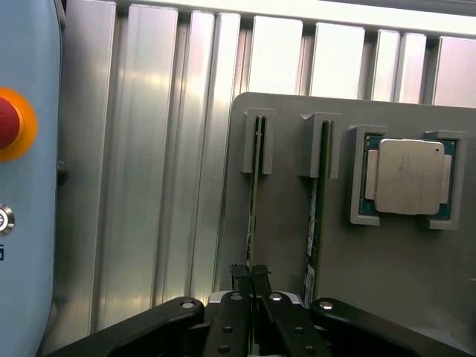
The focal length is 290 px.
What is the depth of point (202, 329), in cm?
9.4
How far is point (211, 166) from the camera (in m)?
0.189
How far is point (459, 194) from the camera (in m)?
0.172
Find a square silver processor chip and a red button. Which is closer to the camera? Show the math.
Square silver processor chip: at (409, 178), depth ~ 16.9 cm
Red button: at (12, 134), depth ~ 14.1 cm
Compare the depths: 14.1 < 16.9
Closer to the camera: red button
